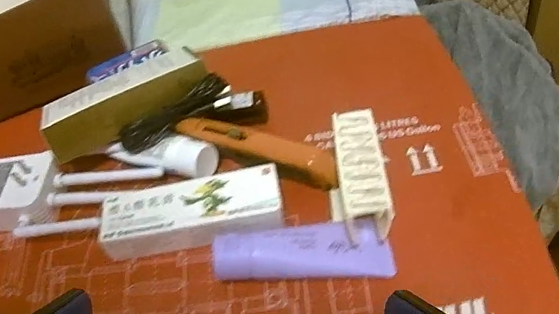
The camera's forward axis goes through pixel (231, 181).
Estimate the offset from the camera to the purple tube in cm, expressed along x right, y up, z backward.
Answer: (4.0, -4.0, -26.8)
